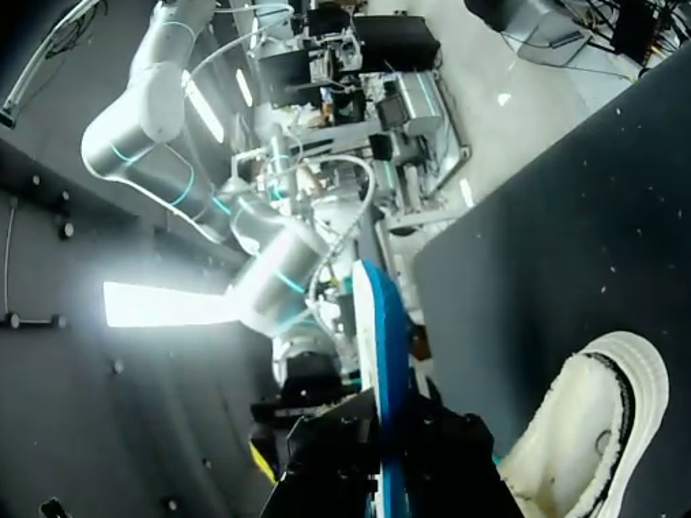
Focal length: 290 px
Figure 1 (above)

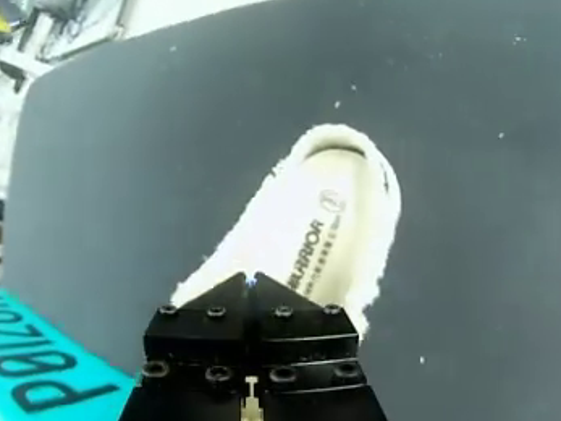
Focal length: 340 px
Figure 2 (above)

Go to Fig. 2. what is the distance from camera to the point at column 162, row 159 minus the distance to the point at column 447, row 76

~9.1 centimeters

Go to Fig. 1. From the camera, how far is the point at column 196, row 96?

~329.8 centimeters

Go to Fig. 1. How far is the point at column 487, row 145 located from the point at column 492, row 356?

~141.8 centimeters

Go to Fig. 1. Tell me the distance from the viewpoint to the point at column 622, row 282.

~11.6 centimeters

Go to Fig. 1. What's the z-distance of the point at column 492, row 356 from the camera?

~32.3 centimeters

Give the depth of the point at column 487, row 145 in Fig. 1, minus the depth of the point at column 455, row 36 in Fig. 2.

116.6 centimeters

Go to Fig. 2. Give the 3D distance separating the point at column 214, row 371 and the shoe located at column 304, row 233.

~12.5 centimeters

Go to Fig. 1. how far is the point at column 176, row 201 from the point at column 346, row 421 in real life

~58.9 centimeters

